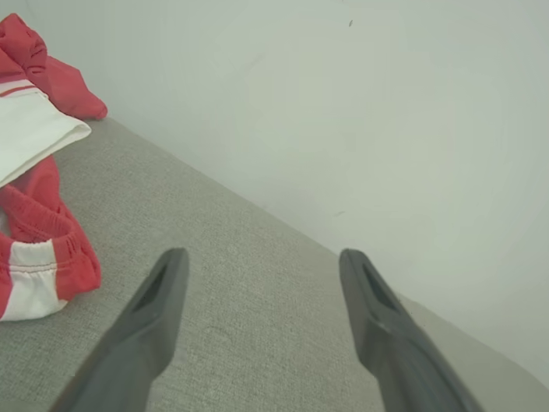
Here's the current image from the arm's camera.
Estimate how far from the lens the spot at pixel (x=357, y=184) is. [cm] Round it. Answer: 69
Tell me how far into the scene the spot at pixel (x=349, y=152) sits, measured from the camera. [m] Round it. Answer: 0.66
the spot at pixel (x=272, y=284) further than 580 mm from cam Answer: no
